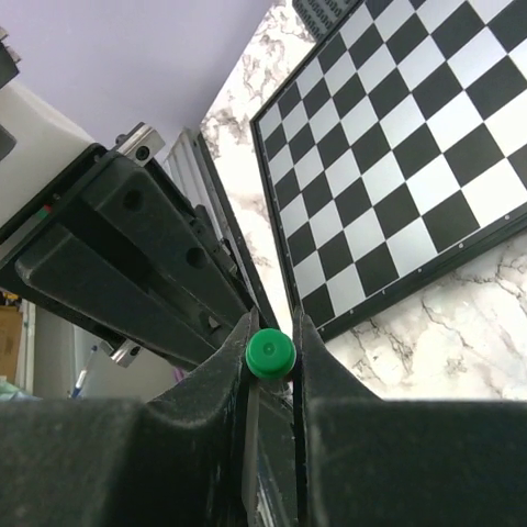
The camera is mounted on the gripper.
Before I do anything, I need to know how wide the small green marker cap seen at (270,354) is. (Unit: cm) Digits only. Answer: 1.2
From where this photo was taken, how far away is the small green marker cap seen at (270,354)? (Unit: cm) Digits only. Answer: 10.3
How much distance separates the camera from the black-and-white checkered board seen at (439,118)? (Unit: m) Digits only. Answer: 0.337
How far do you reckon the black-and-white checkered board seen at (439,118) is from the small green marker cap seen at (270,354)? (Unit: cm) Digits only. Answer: 29.5
